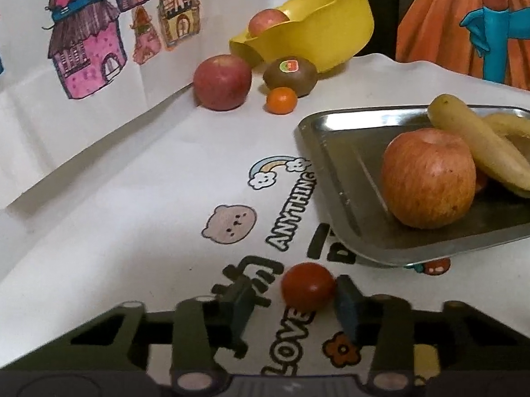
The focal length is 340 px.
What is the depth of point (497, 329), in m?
0.07
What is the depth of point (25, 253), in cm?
18.5
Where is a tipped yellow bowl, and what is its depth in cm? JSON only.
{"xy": [326, 26], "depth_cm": 36.7}
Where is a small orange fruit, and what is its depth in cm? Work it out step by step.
Location: (281, 101)
Endpoints: (266, 101), (297, 101)
Span in pixels = 297 - 266 = 31 px
Physical span ≈ 3.4 cm
Depth = focal length · physical span / span in pixels = 340 · 3.4 / 31 = 37.3 cm
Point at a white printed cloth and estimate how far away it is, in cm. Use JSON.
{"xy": [119, 234], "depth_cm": 20.8}
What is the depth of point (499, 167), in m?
0.19
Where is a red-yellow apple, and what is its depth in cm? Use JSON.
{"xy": [428, 180], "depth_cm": 17.9}
